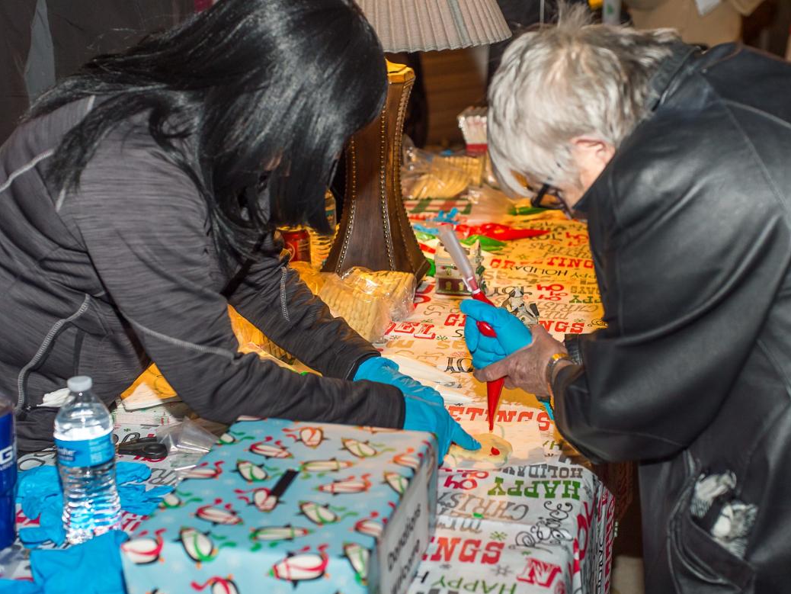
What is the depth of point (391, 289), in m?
1.902
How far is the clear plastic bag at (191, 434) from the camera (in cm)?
141.2
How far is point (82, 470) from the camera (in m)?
1.129
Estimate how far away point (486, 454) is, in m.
1.399
